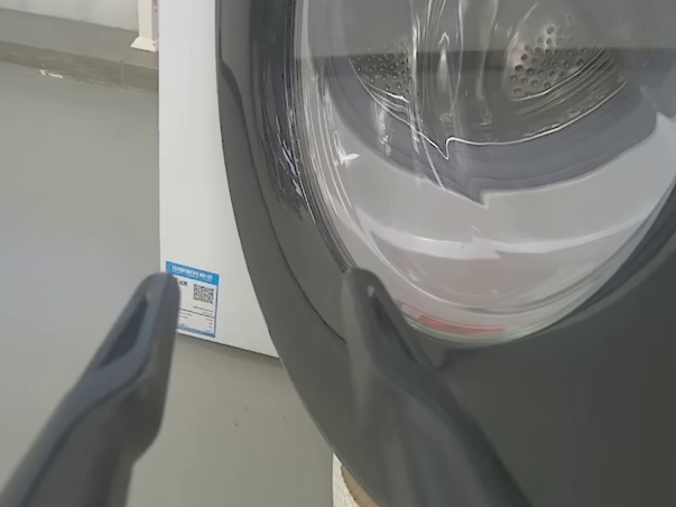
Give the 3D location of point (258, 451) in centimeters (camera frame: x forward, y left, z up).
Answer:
(63.5, 9.1, -23.3)

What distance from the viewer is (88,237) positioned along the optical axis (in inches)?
34.57

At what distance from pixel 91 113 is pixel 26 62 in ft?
1.140

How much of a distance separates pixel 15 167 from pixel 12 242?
264 millimetres

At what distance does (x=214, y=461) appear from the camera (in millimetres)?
611

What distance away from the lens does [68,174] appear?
102.8cm

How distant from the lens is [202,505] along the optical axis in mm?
568

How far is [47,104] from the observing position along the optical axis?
1.255 m

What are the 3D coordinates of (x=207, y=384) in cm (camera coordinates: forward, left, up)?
(69.4, 16.6, -17.1)

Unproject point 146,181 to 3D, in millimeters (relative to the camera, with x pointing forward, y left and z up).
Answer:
(1057, 382, 145)

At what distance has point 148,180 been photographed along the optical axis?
1059mm

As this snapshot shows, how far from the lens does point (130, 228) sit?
0.919m

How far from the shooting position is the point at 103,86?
1405mm

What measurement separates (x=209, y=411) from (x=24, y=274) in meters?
0.380

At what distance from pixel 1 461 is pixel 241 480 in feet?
0.870

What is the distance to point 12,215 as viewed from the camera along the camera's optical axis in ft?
2.920
